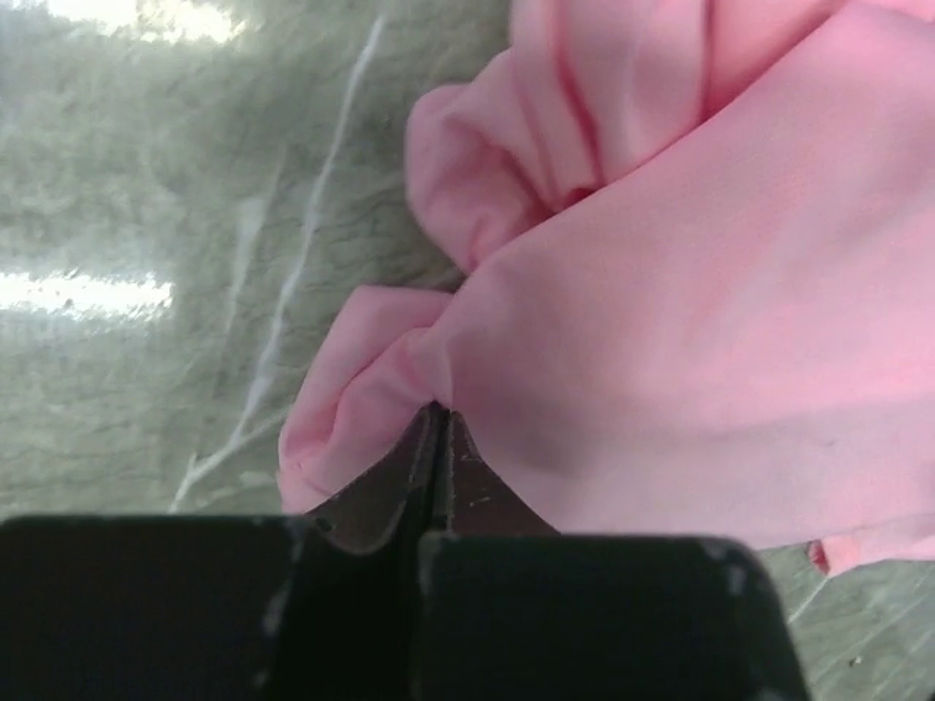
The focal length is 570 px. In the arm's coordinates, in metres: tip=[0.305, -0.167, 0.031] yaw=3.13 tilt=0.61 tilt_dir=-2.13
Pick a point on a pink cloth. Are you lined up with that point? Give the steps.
Pink cloth: at (680, 193)
Spot straight below the gripper: (422, 391)
Error right in the picture ≈ 0.039 m
Error up in the picture ≈ 0.060 m
Picture right, in the arm's axes = (cos(yaw), sin(yaw)) = (cos(3.13), sin(3.13)) = (-1.000, 0.012)
Picture up, in the arm's axes = (-sin(yaw), cos(yaw)) = (-0.012, -1.000)
Move = error right × picture right + error up × picture up = 0.039 × (-1.000, 0.012) + 0.060 × (-0.012, -1.000) = (-0.040, -0.060) m
Target = tip + move = (0.305, -0.167) + (-0.040, -0.060) = (0.265, -0.227) m
Distance to move = √((-0.040)² + (-0.060)²) = 0.072 m
Lined up (within 0.02 m)? 0.072 ≥ 0.02, so no
